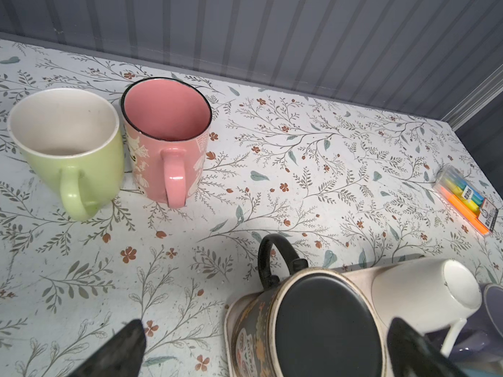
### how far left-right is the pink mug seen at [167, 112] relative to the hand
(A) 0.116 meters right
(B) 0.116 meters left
(B)

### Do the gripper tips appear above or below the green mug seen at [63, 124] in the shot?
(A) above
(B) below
(B)

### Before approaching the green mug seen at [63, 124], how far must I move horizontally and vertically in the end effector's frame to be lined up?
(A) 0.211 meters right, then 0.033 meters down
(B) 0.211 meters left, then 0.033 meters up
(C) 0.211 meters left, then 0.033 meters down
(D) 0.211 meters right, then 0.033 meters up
(B)

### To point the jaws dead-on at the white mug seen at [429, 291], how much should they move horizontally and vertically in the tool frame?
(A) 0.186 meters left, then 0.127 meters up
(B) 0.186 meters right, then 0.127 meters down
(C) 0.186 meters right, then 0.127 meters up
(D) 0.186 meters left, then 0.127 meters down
(B)

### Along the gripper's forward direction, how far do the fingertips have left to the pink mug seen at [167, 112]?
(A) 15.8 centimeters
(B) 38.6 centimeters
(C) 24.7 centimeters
(C)

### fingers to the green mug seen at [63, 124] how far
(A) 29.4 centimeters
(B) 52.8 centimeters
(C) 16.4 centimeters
(A)

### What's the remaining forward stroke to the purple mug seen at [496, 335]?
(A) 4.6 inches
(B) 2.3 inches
(A)

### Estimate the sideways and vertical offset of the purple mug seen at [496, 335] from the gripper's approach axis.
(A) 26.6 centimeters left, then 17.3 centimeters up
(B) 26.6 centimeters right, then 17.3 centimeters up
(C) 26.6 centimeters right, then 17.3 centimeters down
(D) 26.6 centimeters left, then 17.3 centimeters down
(C)

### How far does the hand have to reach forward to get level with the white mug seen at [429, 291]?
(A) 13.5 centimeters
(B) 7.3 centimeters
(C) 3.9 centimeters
(A)

